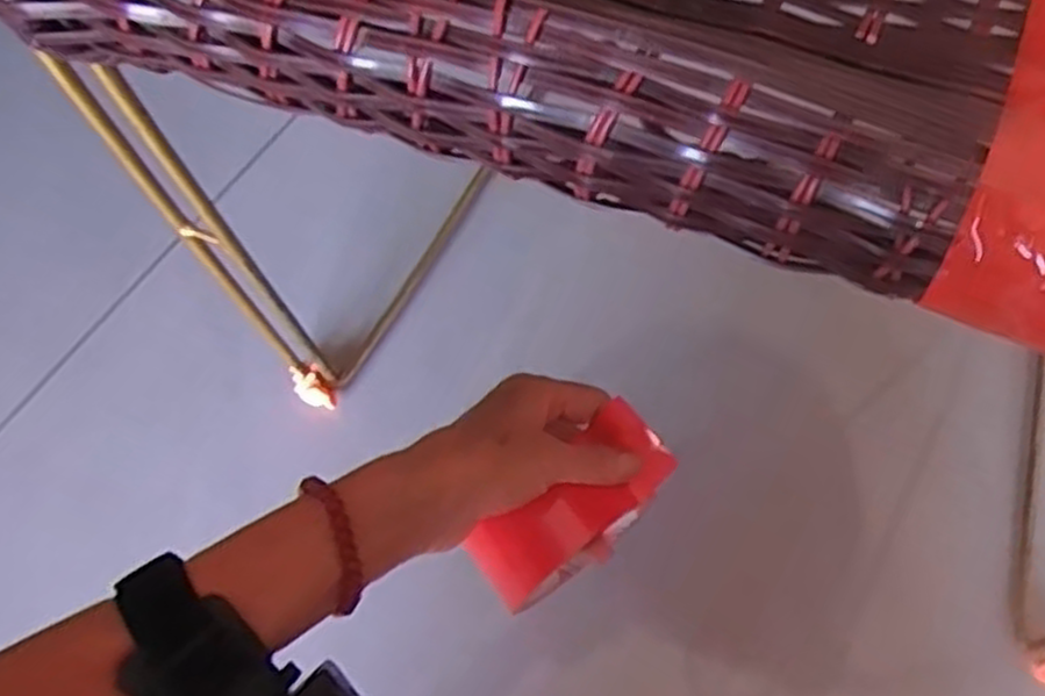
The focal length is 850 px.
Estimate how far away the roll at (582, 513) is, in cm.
43.8
